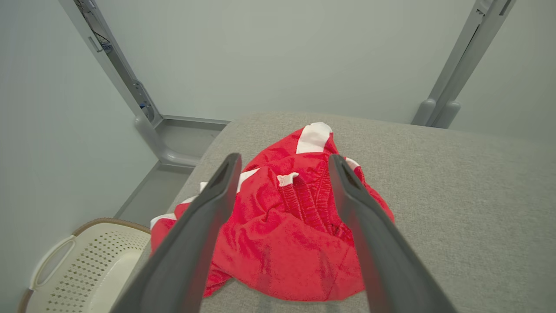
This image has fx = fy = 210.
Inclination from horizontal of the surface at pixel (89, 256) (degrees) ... 79
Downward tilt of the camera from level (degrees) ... 48
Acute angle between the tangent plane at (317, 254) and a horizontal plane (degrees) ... 15
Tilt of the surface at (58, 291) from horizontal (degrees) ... 84
